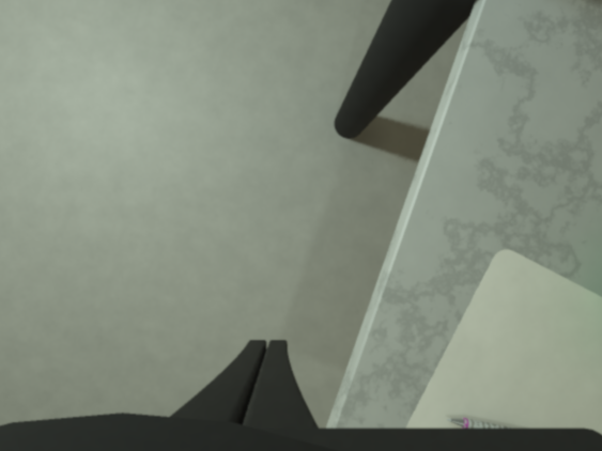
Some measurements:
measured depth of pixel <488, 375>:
40 centimeters
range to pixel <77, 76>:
129 centimeters
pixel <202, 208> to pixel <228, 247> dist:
14 centimeters
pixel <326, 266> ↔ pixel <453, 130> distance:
96 centimeters
